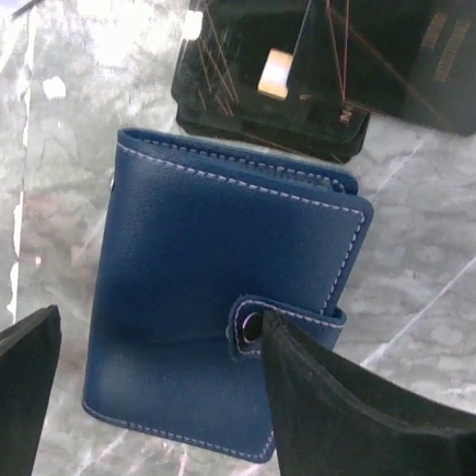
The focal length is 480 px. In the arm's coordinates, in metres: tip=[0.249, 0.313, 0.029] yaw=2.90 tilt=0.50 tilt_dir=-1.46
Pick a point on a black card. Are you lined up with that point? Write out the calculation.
Black card: at (427, 55)
Spot straight below the gripper: (158, 318)
Gap right in the image ≈ 0.070 m
Gap up in the image ≈ 0.076 m
Image right, in the arm's axes = (cos(yaw), sin(yaw)) = (cos(2.90), sin(2.90)) = (-0.971, 0.239)
Image up, in the arm's axes = (-sin(yaw), cos(yaw)) = (-0.239, -0.971)
Move = gap right × image right + gap up × image up = 0.070 × (-0.971, 0.239) + 0.076 × (-0.239, -0.971) = (-0.086, -0.057) m
Goal = tip + move = (0.249, 0.313) + (-0.086, -0.057) = (0.163, 0.256) m
Length of the move = √((-0.086)² + (-0.057)²) = 0.103 m
Lined up (within 0.02 m)? 0.103 ≥ 0.02, so no
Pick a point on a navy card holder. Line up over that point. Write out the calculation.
Navy card holder: at (236, 223)
Spot straight below the gripper: (158, 318)
Gap right in the image ≈ 0.023 m
Gap up in the image ≈ 0.032 m
Image right, in the arm's axes = (cos(yaw), sin(yaw)) = (cos(2.90), sin(2.90)) = (-0.971, 0.239)
Image up, in the arm's axes = (-sin(yaw), cos(yaw)) = (-0.239, -0.971)
Move = gap right × image right + gap up × image up = 0.023 × (-0.971, 0.239) + 0.032 × (-0.239, -0.971) = (-0.030, -0.026) m
Goal = tip + move = (0.249, 0.313) + (-0.030, -0.026) = (0.219, 0.287) m
Length of the move = √((-0.030)² + (-0.026)²) = 0.040 m
Lined up to begin with (within 0.02 m)? 0.040 ≥ 0.02, so no
